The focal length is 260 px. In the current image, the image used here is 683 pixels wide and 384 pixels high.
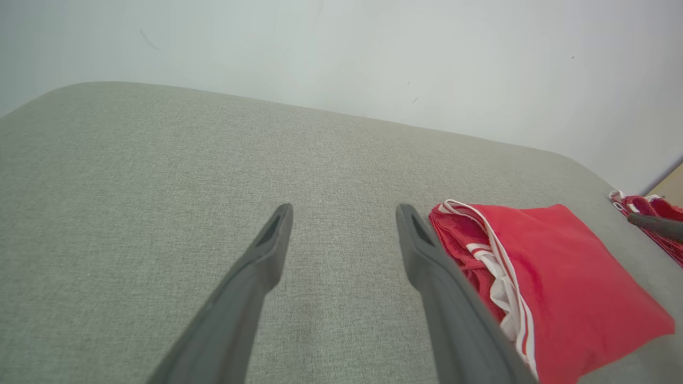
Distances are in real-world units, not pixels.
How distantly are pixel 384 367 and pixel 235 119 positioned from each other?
0.310 metres

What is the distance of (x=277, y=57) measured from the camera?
53.0cm

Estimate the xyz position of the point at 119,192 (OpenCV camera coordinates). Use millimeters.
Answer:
(-182, 7, 210)

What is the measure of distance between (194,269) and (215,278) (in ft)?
0.055

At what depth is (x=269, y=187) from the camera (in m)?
0.249

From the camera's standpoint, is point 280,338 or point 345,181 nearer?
point 280,338

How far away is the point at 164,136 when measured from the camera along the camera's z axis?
10.88 inches

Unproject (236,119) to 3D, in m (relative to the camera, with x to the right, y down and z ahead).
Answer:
(-0.133, -0.084, 0.335)

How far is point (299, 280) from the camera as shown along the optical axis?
19.1 cm

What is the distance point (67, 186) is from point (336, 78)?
491mm

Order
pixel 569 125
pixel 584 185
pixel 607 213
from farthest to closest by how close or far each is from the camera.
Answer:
pixel 569 125 → pixel 584 185 → pixel 607 213

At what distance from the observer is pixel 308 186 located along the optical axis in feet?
0.859

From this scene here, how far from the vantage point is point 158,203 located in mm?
210

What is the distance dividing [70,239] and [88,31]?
1.656 ft

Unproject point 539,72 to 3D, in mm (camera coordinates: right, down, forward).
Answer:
(506, -284, 640)

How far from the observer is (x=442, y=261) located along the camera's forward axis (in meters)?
0.073

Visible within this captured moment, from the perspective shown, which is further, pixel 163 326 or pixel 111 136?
pixel 111 136

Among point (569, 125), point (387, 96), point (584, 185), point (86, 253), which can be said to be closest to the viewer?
point (86, 253)

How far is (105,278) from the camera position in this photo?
0.162m

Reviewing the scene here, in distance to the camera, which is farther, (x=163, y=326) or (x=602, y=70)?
(x=602, y=70)

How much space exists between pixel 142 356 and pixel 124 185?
0.460 ft

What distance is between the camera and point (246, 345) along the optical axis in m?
0.066

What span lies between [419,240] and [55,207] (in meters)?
0.264
